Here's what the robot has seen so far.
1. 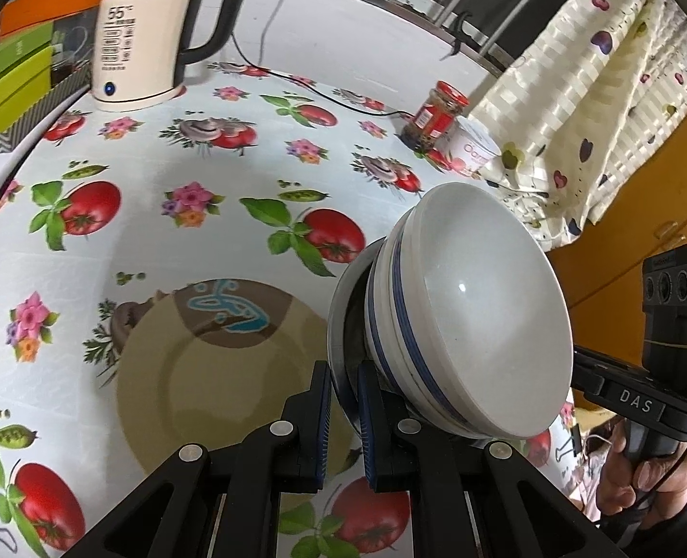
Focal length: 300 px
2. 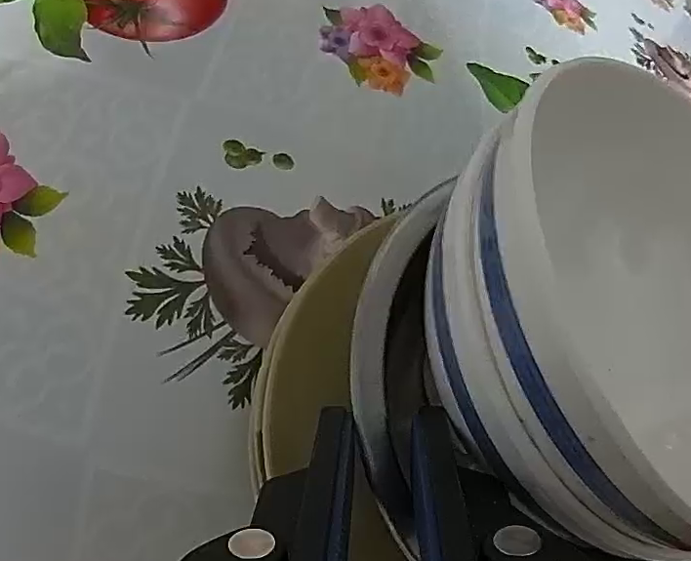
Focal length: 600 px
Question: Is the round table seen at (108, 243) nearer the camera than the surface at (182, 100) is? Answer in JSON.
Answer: {"estimate": true}

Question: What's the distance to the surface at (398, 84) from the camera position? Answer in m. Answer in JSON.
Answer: {"estimate_m": 0.25}

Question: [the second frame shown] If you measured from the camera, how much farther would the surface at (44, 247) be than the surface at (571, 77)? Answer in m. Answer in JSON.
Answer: {"estimate_m": 0.05}

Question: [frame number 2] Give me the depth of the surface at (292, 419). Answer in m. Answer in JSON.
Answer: {"estimate_m": 0.14}

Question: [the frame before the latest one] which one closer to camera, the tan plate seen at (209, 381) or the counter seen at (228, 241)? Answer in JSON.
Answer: {"estimate": "tan plate"}

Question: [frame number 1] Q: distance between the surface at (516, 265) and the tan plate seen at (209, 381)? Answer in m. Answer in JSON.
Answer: {"estimate_m": 0.19}

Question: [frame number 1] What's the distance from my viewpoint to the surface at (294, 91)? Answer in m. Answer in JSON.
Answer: {"estimate_m": 0.44}

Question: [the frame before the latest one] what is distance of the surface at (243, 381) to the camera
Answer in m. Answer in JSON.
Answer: {"estimate_m": 0.17}

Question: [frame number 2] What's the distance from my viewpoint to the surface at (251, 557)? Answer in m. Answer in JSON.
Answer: {"estimate_m": 0.08}

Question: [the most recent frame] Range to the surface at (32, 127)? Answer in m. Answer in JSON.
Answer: {"estimate_m": 0.18}

